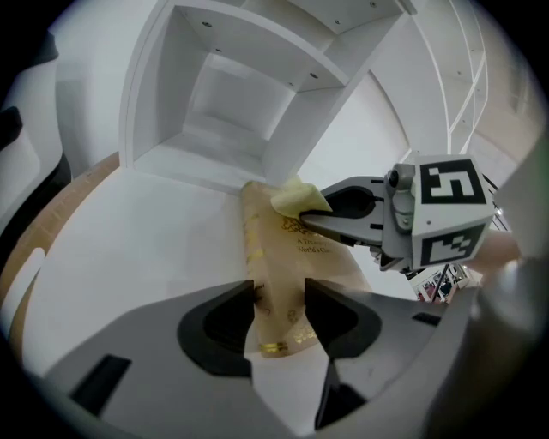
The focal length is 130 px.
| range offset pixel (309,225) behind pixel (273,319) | 0.082 metres |
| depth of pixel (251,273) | 0.119 metres |
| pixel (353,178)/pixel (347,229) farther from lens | pixel (353,178) |
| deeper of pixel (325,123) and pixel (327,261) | pixel (325,123) |
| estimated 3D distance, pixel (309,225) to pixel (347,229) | 0.051 metres |
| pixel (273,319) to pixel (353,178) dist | 0.186 metres |
